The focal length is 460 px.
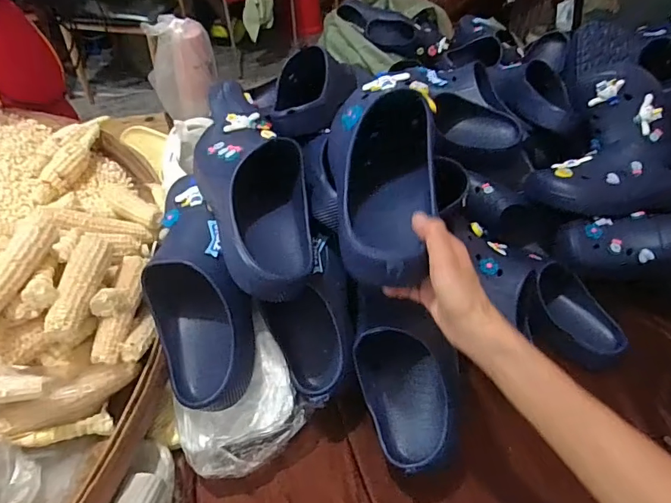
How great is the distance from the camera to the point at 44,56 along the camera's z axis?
1.056m

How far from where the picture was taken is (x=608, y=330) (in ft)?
2.240

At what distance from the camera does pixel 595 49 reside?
0.912m

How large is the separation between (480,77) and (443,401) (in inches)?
28.18

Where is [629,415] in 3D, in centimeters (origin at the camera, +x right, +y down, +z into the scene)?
(40.4, 22.5, 63.7)

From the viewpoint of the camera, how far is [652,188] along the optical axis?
711 millimetres

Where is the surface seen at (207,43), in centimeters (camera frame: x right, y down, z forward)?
(-25.2, -40.9, 91.3)

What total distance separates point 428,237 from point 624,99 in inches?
25.01

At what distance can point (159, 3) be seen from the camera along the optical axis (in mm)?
2467

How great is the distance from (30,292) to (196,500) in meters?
0.292

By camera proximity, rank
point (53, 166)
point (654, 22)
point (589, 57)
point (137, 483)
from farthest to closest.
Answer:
1. point (654, 22)
2. point (589, 57)
3. point (53, 166)
4. point (137, 483)

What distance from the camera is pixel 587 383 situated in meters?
0.661

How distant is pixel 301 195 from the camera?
22.02 inches

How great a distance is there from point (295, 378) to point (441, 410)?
6.88 inches

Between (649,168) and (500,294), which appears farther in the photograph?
(649,168)

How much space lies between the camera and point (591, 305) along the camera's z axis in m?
0.702

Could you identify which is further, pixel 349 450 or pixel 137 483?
pixel 349 450

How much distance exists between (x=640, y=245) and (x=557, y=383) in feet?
1.544

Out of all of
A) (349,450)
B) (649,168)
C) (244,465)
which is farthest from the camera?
(649,168)

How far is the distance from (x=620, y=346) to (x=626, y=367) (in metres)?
0.029

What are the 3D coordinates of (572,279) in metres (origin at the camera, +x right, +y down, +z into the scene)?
(0.368, 0.044, 0.720)

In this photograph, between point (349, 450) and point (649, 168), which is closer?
point (349, 450)

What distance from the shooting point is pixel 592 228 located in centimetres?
71.0
